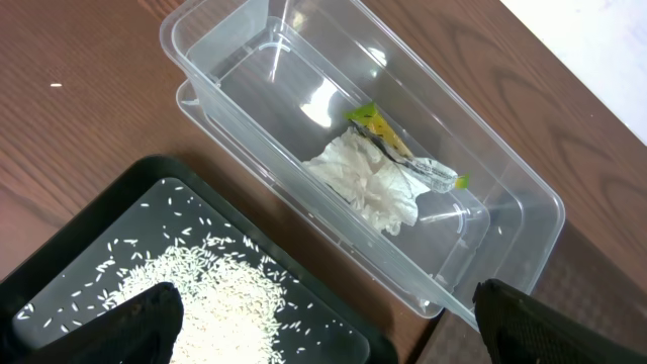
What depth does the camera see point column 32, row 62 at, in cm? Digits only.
28.0

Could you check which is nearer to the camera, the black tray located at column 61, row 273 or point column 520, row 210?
black tray located at column 61, row 273

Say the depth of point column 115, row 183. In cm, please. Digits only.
25.1

